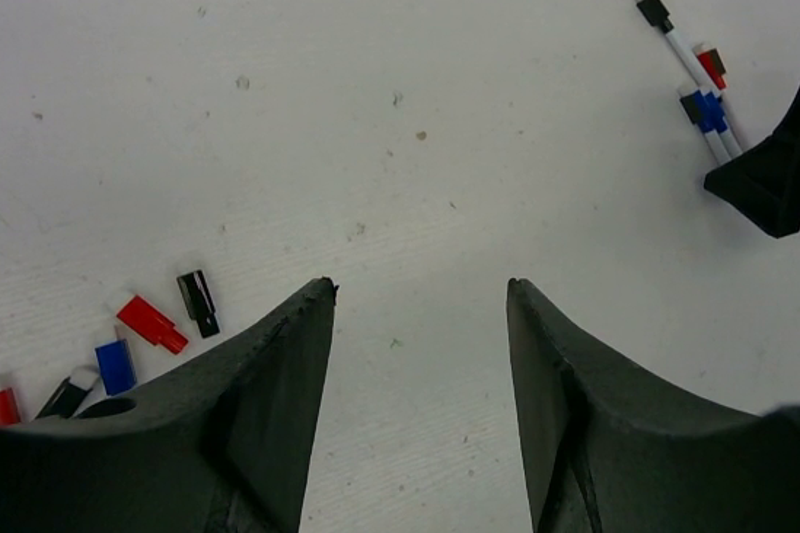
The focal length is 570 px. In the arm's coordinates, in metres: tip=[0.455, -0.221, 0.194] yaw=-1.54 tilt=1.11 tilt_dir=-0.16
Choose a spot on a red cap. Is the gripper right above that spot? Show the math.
Red cap: pixel (144, 319)
Spot straight below the gripper: (321, 309)
Error right in the image: about -0.085 m
Error up in the image: about -0.006 m
Image right, in the arm's axes = (cos(yaw), sin(yaw)) = (cos(-1.54), sin(-1.54)) = (0.031, -1.000)
Image up, in the arm's axes = (-sin(yaw), cos(yaw)) = (1.000, 0.031)
Move = error right * image right + error up * image up = -0.085 * (0.031, -1.000) + (-0.006) * (1.000, 0.031) = (-0.009, 0.085) m
Target = tip + move = (0.455, -0.221) + (-0.009, 0.085) = (0.446, -0.136) m
Length of the move = sqrt((-0.009)^2 + 0.085^2) = 0.085 m
Lined up (within 0.02 m)? 0.085 >= 0.02, so no
